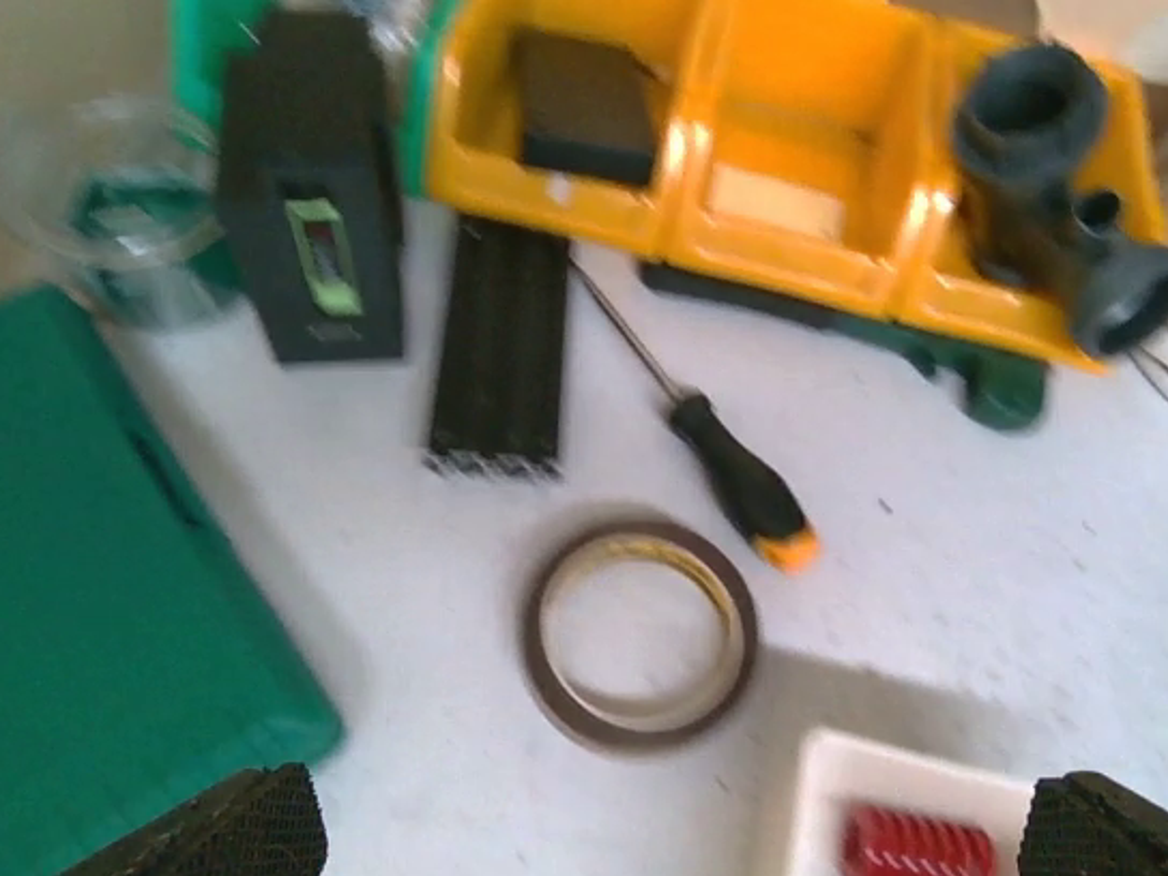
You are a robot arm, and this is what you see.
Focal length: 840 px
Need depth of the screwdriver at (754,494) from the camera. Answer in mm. 372 millimeters
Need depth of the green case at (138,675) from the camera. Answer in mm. 276 millimeters
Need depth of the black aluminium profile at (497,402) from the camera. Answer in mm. 378 millimeters
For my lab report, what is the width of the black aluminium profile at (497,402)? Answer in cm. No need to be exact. 6 centimeters
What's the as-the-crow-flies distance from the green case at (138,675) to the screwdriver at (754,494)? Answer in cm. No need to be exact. 24 centimeters
